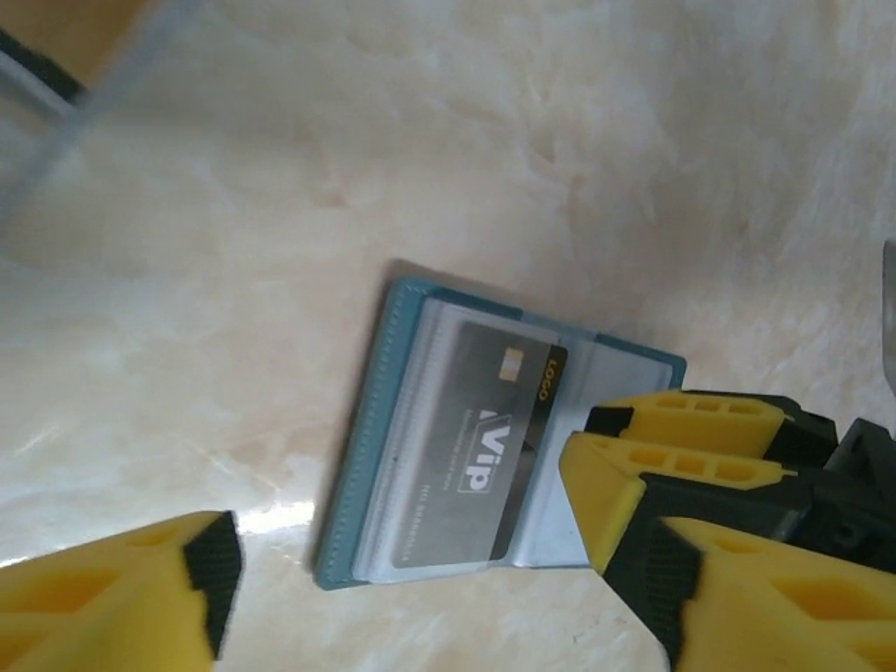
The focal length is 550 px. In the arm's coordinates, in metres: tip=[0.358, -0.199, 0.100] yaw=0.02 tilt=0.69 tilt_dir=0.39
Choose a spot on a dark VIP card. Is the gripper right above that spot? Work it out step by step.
Dark VIP card: pixel (499, 388)
Where the gripper would land: (266, 408)
Error right in the picture ≈ 0.076 m
Error up in the picture ≈ -0.005 m, after correcting for the viewing angle (in raw pixels, the point is above the landing spot)
Picture right, in the arm's axes = (cos(yaw), sin(yaw)) = (cos(0.02), sin(0.02)) = (1.000, 0.020)
Picture up, in the arm's axes = (-sin(yaw), cos(yaw)) = (-0.020, 1.000)
Move = error right · picture right + error up · picture up = 0.076 · (1.000, 0.020) + (-0.005) · (-0.020, 1.000) = (0.076, -0.003) m
New position = tip + move = (0.358, -0.199) + (0.076, -0.003) = (0.434, -0.202) m
Distance to move = √(0.076² + (-0.003)²) = 0.076 m
Lined up (within 0.02 m)? 0.076 ≥ 0.02, so no
